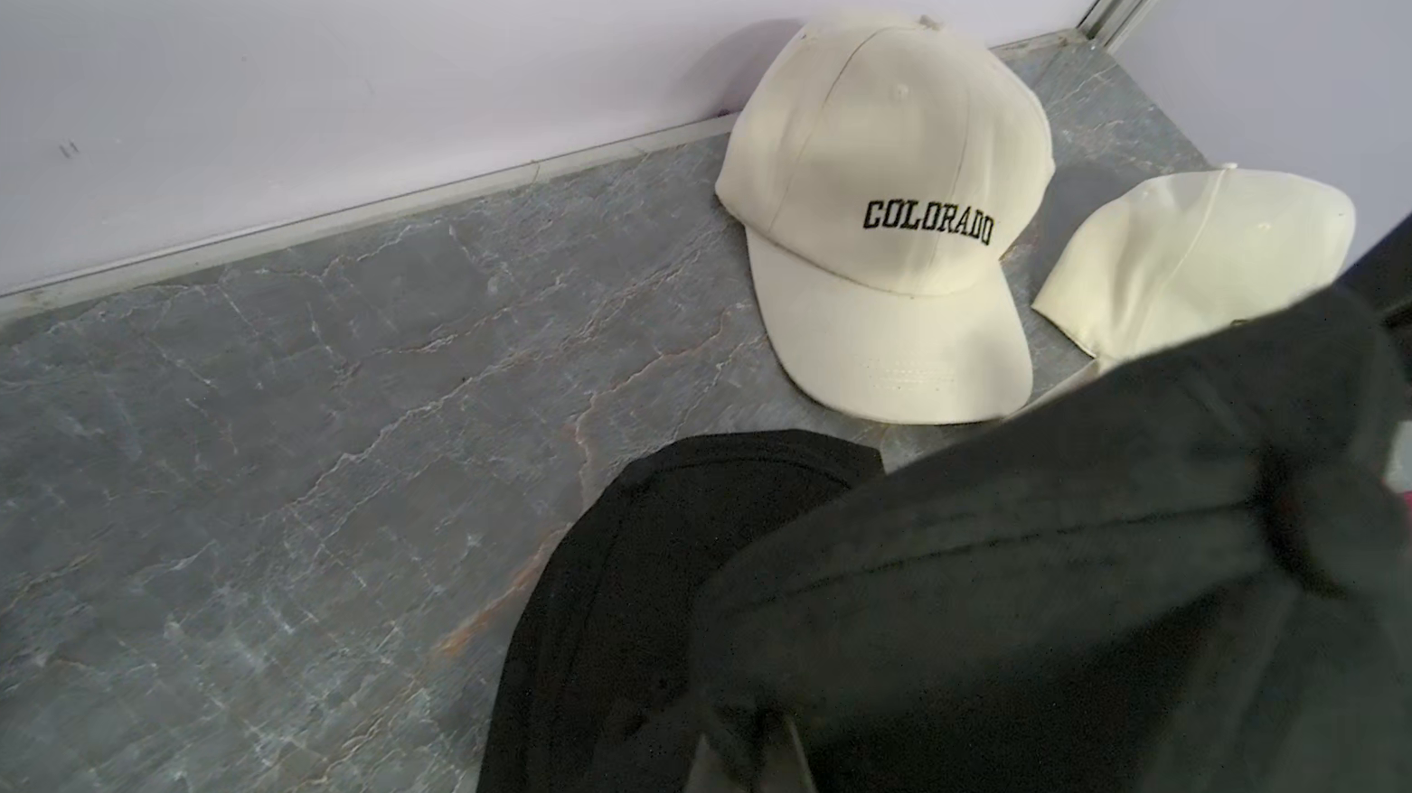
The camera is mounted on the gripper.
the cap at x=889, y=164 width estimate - 18.0 cm
